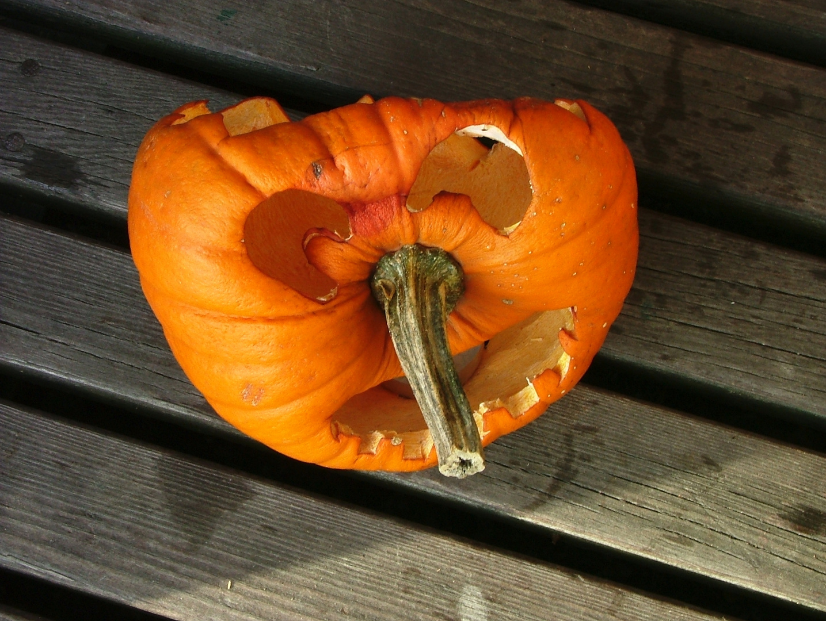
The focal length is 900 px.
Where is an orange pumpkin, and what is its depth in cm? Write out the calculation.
Position in the image: (323, 241)
Edges: (141, 273), (637, 245)
Size in pixels = sqrt((637 - 141)^2 + (273 - 245)^2) = 497 px
Real size ≈ 23.5 cm
Distance = focal length * real size / size in pixels = 900 * 23.5 / 497 = 42.6 cm
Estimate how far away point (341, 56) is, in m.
0.589
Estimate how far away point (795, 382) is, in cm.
58.6
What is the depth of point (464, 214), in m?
0.414
